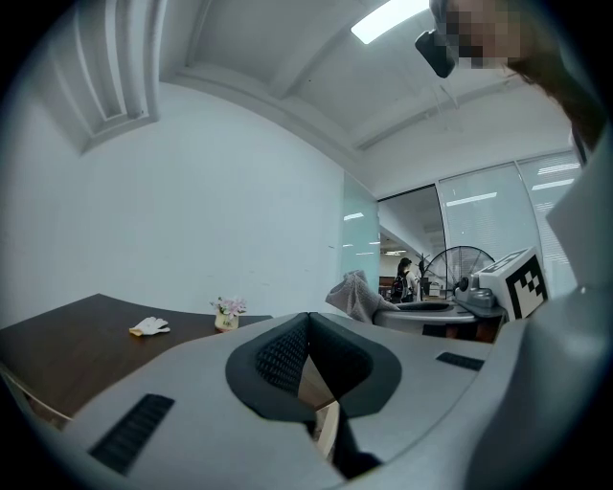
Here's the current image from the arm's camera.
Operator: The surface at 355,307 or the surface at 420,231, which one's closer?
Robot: surface at 355,307
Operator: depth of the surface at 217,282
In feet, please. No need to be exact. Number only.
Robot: 3
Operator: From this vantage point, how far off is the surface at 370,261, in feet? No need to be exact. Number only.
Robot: 6
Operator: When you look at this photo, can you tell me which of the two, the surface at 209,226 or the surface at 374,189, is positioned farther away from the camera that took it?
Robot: surface at 374,189
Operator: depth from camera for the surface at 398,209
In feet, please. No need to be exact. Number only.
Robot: 8
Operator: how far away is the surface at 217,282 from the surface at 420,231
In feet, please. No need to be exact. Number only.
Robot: 12
